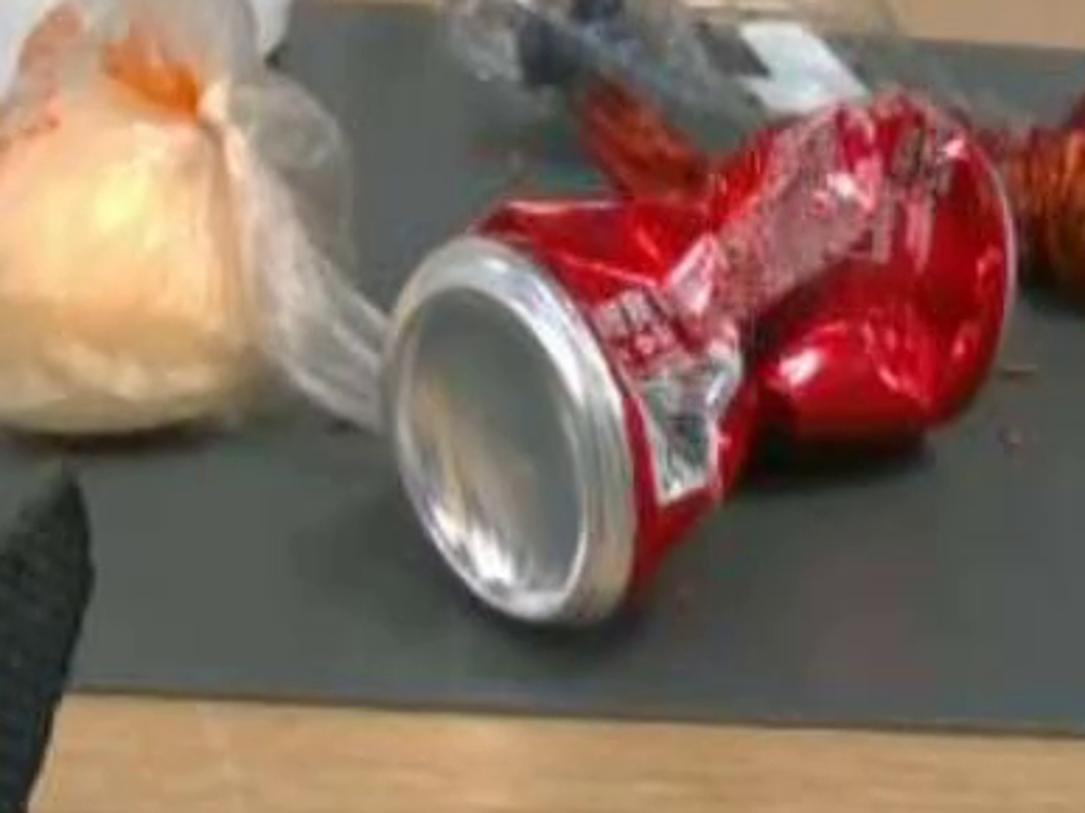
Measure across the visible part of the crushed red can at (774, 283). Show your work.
Actual span ≈ 13.2 cm
Edges: (407, 494), (986, 162)
Apparent span = √((986 − 407)² + (494 − 162)²) = 667 px
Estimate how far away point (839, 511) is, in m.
0.284
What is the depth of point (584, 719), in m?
0.232
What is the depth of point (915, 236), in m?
0.285
